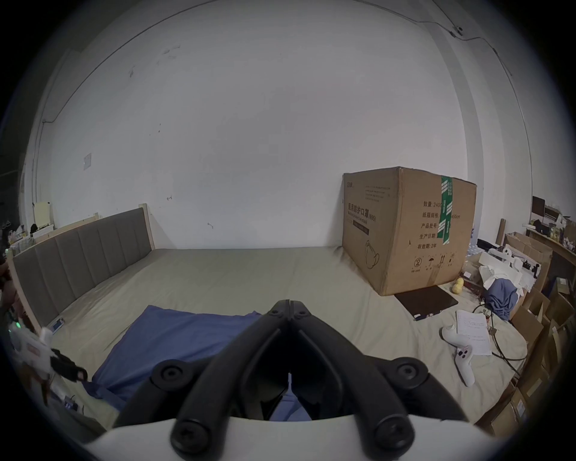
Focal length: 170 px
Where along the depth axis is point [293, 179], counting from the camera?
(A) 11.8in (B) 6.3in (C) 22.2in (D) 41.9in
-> (D) 41.9in
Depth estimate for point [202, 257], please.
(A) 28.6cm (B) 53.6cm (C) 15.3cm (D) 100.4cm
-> (D) 100.4cm
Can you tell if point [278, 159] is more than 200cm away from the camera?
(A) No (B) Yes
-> (A) No
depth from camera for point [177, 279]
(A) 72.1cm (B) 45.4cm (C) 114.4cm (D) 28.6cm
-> (A) 72.1cm
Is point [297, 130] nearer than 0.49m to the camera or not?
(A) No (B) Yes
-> (A) No
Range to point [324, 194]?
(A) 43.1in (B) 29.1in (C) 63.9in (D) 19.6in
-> (A) 43.1in
